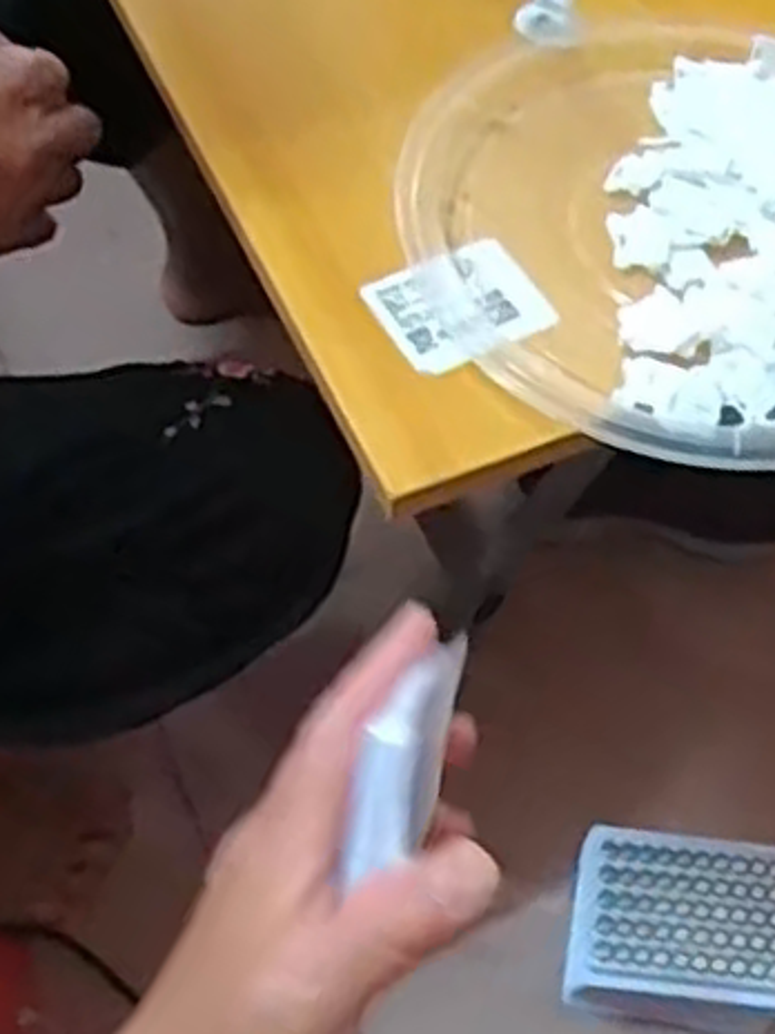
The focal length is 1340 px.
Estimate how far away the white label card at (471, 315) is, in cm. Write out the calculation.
Opposite edges: (388, 338), (530, 277)
Actual size ≈ 5.7 cm
Size in the image = √((530 − 388)² + (338 − 277)²) = 155 px
Distance = focal length × actual size ÷ size in the image = 1340 × 5.7 ÷ 155 = 49.3 cm
